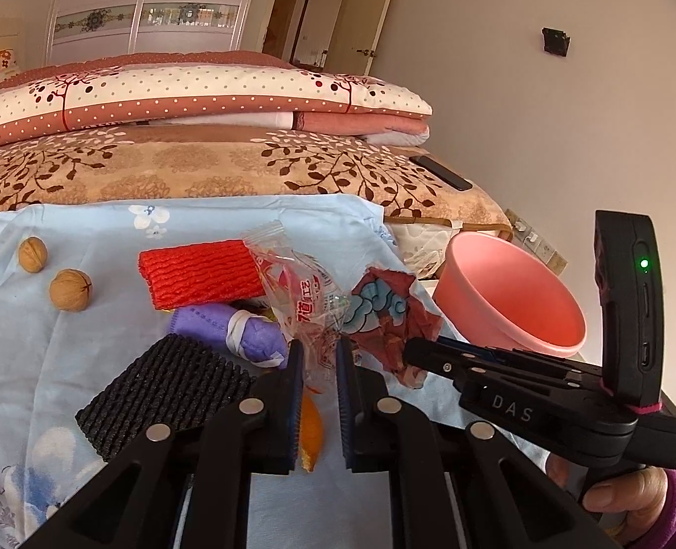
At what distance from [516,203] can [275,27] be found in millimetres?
3055

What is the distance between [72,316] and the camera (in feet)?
0.553

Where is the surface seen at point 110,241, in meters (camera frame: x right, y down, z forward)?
(-0.227, -0.033, 0.243)

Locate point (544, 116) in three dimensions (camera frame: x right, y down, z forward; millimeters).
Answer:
(1004, -742, 1067)

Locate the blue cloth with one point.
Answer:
(46,339)

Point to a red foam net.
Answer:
(199, 272)

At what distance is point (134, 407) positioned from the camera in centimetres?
12.6

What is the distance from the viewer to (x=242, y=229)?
0.317m

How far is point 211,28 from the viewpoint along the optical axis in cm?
163.8

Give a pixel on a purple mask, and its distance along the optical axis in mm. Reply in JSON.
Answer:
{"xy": [224, 329], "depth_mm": 181}

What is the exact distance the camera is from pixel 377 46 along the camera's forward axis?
2096 mm

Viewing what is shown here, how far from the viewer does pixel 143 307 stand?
0.203 m

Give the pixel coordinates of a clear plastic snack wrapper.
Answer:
(299, 290)

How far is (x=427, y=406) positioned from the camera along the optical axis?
0.207m

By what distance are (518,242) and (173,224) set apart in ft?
4.788

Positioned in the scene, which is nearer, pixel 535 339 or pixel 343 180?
pixel 535 339

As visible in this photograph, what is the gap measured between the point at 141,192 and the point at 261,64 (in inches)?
45.34

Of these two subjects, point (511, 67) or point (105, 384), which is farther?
point (511, 67)

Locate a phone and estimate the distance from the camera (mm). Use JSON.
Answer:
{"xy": [442, 173], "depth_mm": 643}

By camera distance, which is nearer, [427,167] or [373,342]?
[373,342]

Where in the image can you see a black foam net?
(165, 394)

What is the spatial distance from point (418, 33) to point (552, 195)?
1.549 metres

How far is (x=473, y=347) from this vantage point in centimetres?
17.5
